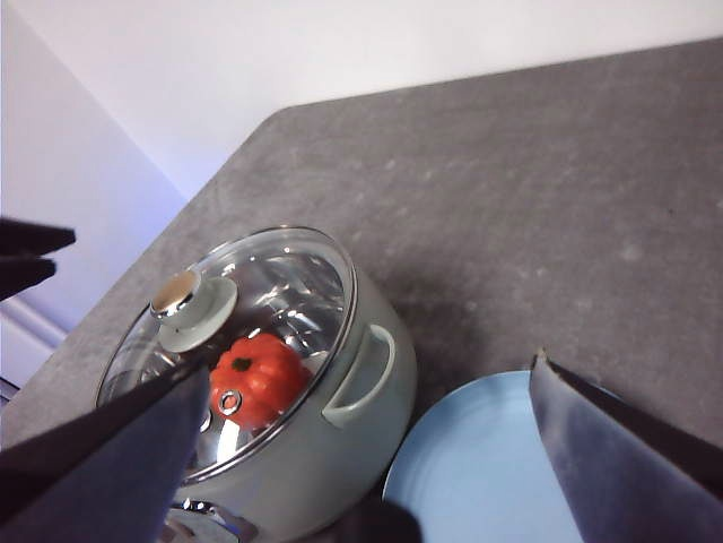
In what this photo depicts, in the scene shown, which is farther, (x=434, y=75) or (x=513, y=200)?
(x=434, y=75)

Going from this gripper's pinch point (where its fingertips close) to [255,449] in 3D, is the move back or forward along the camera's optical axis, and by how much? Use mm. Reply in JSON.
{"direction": "back", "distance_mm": 51}

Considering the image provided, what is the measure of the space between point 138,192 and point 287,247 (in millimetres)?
1211

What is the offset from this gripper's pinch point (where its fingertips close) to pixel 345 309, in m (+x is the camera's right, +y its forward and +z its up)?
(-0.018, 0.226, -0.002)

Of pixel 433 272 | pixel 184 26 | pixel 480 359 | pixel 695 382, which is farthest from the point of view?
pixel 184 26

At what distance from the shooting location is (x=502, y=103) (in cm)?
69.8

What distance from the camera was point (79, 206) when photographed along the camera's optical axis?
4.651ft

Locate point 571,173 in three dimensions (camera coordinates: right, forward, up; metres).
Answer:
(0.214, 0.546, 0.103)

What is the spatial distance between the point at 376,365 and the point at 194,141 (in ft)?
3.765

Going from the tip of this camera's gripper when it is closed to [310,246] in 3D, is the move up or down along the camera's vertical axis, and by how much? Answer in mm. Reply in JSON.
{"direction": "up", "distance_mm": 47}

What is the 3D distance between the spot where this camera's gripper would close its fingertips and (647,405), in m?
0.308

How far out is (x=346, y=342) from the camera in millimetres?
347

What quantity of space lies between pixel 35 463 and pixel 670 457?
8.3cm

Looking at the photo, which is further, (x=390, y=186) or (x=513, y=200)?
(x=390, y=186)

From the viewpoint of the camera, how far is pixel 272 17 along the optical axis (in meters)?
0.890

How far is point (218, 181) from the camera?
96.8 cm

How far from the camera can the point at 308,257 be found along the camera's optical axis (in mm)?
447

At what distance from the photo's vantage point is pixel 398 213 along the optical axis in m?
0.641

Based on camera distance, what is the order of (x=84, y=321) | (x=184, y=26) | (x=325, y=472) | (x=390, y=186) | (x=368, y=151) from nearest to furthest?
(x=325, y=472), (x=390, y=186), (x=368, y=151), (x=84, y=321), (x=184, y=26)

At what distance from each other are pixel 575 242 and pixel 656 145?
0.465ft

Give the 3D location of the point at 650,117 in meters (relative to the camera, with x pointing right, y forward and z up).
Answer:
(0.299, 0.547, 0.163)

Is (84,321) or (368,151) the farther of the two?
(84,321)

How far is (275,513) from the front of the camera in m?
0.054

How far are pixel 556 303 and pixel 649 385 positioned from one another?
0.104m

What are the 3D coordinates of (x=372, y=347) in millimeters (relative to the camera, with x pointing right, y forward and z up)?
(1, 360, -55)

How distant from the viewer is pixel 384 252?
1.974 feet

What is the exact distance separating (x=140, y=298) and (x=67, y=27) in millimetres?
798
